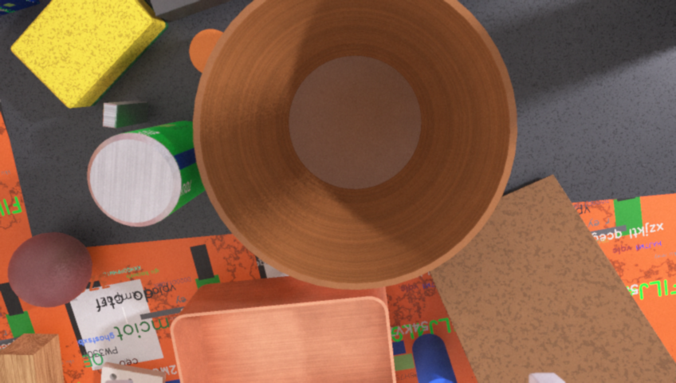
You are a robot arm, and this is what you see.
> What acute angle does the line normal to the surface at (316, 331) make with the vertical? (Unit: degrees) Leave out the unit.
0
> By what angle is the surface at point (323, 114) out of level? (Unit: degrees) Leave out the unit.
0
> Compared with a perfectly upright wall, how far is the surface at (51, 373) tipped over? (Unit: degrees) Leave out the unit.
0
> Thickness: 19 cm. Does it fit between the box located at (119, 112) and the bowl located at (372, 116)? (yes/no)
no
